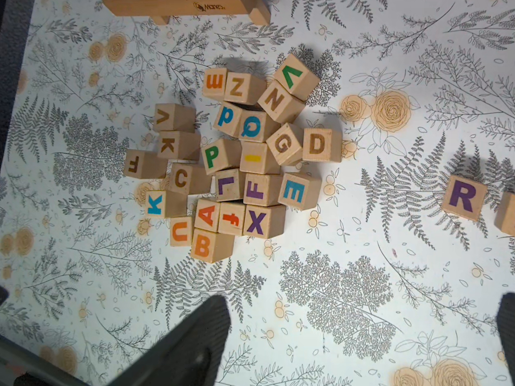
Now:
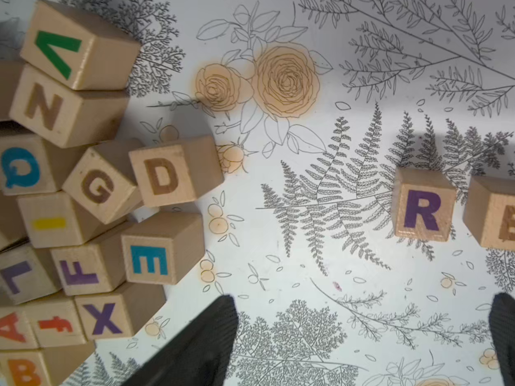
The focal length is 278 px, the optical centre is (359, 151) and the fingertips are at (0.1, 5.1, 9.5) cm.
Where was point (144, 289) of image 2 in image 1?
[282, 212]
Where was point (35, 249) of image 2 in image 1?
[240, 171]
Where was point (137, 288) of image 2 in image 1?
[279, 210]
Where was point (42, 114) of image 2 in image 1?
[272, 103]
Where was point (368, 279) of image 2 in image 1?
[417, 253]
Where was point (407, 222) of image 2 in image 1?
[451, 202]
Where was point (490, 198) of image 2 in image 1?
[510, 197]
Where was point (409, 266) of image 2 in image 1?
[449, 251]
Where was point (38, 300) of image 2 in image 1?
[228, 201]
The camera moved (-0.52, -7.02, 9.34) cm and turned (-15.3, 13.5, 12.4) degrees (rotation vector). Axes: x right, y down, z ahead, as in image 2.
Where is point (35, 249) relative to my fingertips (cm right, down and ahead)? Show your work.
Same point in image 1: (240, 171)
Lens distortion: small
Corrected for the turn = (240, 171) rotated by (15.3, -13.5, -12.4) degrees = (152, 131)
Shift in y = 131 - 249 = -118 px
Pixels from centre = 131 - 151 = -20 px
Depth = (focal length * move down - pixels from centre * move ahead) / shift = (278 * (-7.02) - (-20) * 9.34) / (-118) = (-1951.56 - (-186.8)) / (-118) = -1764.76 / (-118) = 15.0 cm
Right of the camera: about -17.6 cm
Down from the camera: about 4.9 cm
Offset = (right, down, depth) - fingertips = (-17.6, 4.9, 15.0) - (0.1, 5.1, 9.5) = (-17.7, -0.2, 5.5) cm
Between the fingers? no
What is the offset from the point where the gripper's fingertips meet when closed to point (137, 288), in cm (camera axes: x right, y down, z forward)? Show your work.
Same point in image 1: (279, 210)
Lens distortion: small
Corrected for the turn = (279, 210) rotated by (15.3, -13.5, -12.4) degrees = (213, 161)
Shift in y = 161 - 288 = -127 px
Pixels from centre = 161 - 151 = 10 px
Depth = (focal length * move down - pixels from centre * move ahead) / shift = (278 * (-7.02) - 10 * 9.34) / (-127) = (-1951.56 - 93.4) / (-127) = -2044.96 / (-127) = 16.1 cm
Right of the camera: about -13.0 cm
Down from the camera: about 7.4 cm
Offset = (right, down, depth) - fingertips = (-13.0, 7.4, 16.1) - (0.1, 5.1, 9.5) = (-13.1, 2.3, 6.6) cm
Between the fingers? no
